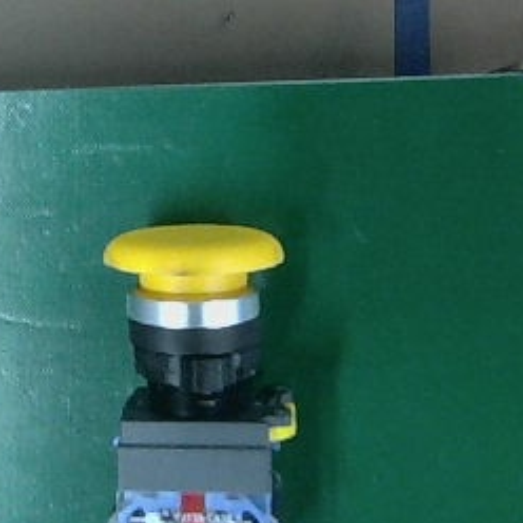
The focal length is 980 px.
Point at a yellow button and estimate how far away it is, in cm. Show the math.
Pixel: (182, 262)
Opposite edges: (104, 261), (283, 261)
Size in pixels = 283 - 104 = 179 px
True size: about 4.0 cm
Depth = focal length * true size / size in pixels = 980 * 4.0 / 179 = 21.9 cm
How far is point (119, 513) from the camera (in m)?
0.21
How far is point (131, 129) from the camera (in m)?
0.24
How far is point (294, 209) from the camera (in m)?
0.23
